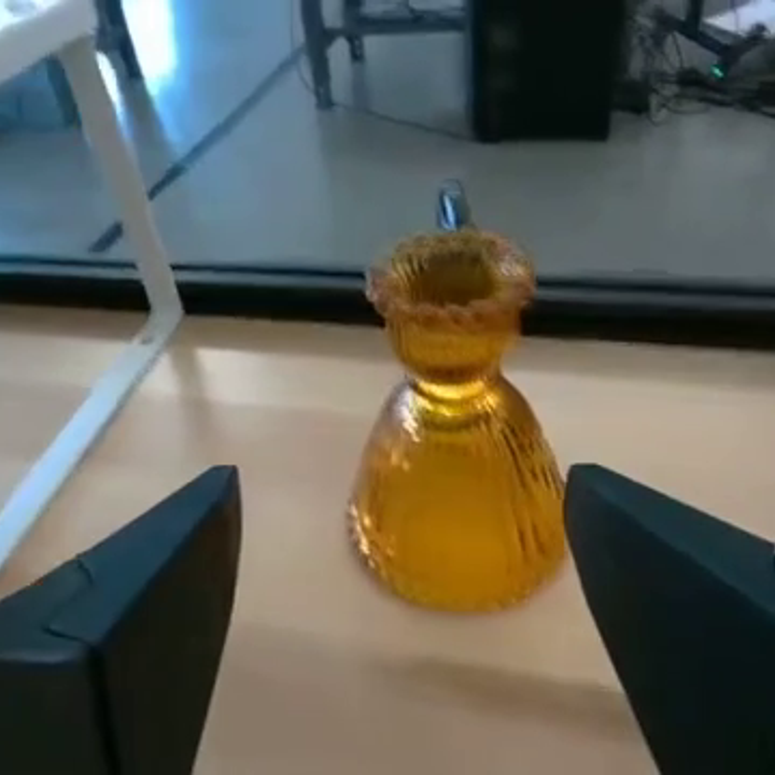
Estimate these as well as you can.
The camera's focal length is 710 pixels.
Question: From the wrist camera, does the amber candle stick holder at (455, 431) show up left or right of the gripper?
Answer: Right

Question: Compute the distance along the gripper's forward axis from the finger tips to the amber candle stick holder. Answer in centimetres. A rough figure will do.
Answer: About 7 cm

